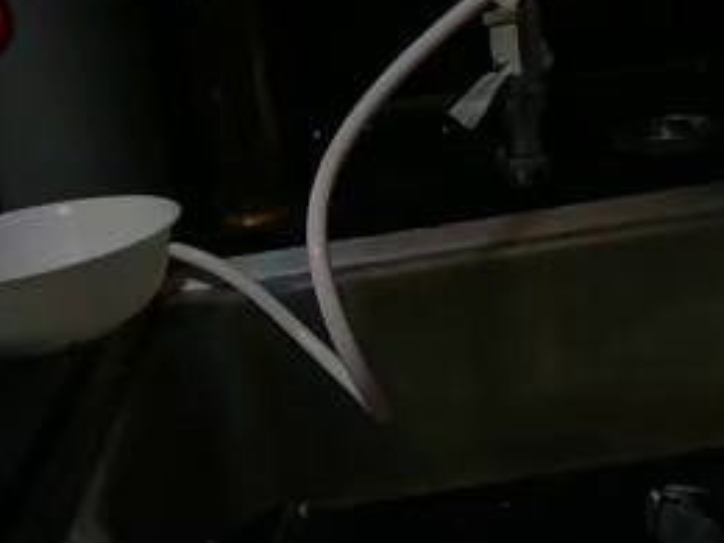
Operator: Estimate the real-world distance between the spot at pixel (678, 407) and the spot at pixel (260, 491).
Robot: 29.6 centimetres.
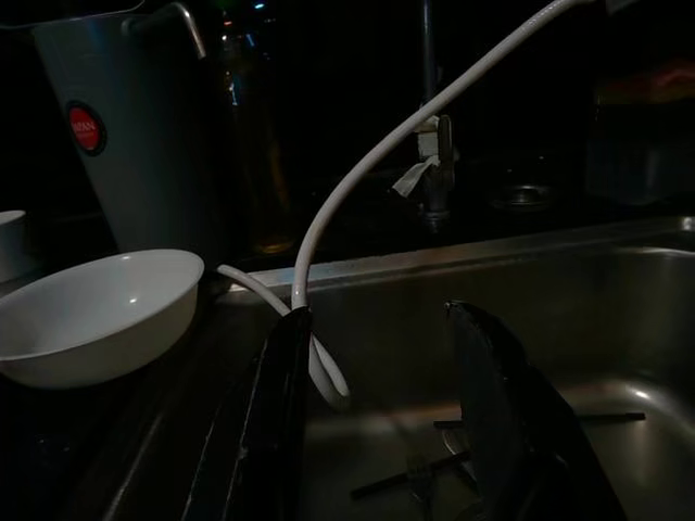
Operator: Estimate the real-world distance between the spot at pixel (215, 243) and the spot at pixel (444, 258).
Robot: 24.5 centimetres.
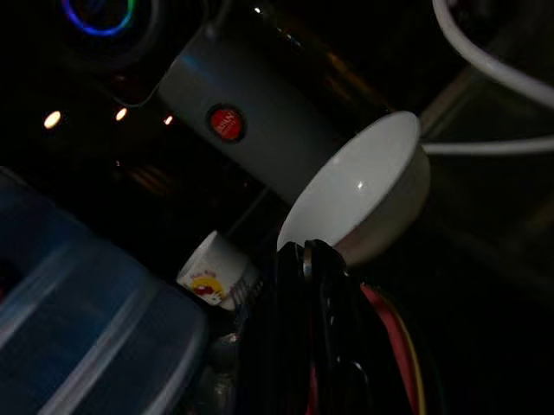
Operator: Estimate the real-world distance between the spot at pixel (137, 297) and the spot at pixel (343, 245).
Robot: 31.1 centimetres.
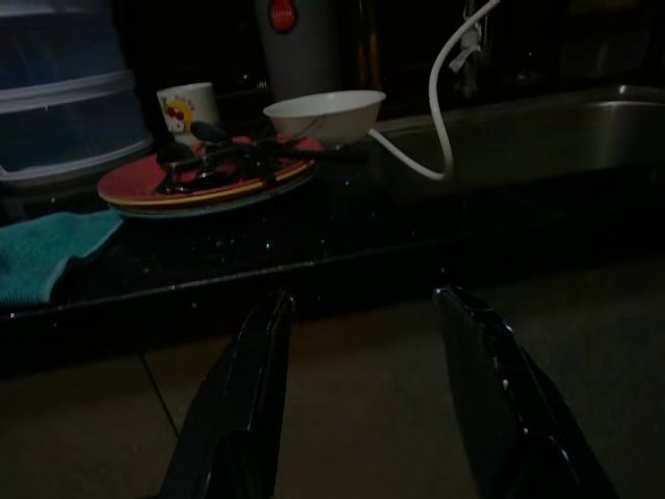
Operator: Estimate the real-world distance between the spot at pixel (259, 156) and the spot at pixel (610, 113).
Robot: 65.5 centimetres.
